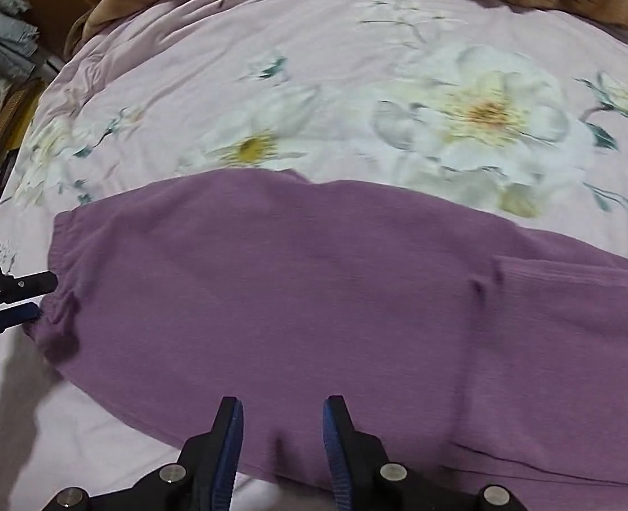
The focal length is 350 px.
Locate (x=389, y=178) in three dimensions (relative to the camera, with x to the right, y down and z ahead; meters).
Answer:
(0.055, -0.057, 0.247)

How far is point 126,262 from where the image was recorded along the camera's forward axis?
25.4 cm

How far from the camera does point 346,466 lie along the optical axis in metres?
0.08

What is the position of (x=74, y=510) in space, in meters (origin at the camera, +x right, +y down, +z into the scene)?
(-0.054, 0.055, 0.048)

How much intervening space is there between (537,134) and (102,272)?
378 millimetres

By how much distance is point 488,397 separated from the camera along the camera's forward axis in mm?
146

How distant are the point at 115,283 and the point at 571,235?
1.132ft

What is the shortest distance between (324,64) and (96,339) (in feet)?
1.10

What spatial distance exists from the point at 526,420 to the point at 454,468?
1.74 inches

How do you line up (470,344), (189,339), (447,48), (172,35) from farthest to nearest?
(172,35) → (447,48) → (189,339) → (470,344)

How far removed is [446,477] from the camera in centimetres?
13.6

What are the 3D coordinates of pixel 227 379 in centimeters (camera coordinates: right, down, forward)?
(-5.2, 7.3, 19.3)

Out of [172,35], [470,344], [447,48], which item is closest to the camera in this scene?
[470,344]

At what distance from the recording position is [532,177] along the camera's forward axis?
21.3 centimetres

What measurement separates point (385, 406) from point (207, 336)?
118 mm

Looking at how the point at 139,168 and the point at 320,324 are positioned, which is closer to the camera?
the point at 320,324

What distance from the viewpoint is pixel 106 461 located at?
0.19 m

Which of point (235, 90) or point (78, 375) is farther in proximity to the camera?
point (235, 90)

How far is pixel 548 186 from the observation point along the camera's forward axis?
0.21 meters

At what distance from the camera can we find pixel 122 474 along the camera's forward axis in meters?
0.18

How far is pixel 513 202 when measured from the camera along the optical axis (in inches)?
8.35

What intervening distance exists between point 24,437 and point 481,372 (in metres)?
0.39

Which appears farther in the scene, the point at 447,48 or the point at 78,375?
the point at 447,48
